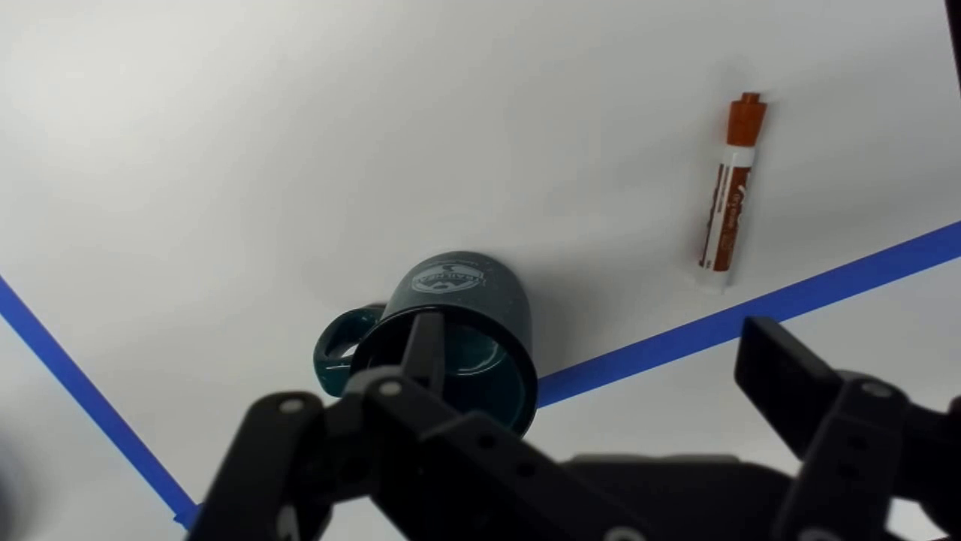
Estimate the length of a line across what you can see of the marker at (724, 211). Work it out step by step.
Real size ≈ 12.4 cm
Endpoints: (708, 289), (751, 92)
Size in pixels = √((751 - 708)² + (289 - 92)²) = 202 px
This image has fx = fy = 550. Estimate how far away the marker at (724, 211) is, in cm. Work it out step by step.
Distance from the camera = focal length · real size / size in pixels = 550 · 12.4 / 202 = 33.8 cm
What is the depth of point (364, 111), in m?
0.335
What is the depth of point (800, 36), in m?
0.303
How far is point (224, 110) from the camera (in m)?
0.340
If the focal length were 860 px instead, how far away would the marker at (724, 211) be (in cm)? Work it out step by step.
Distance from the camera = focal length · real size / size in pixels = 860 · 12.4 / 202 = 52.8 cm
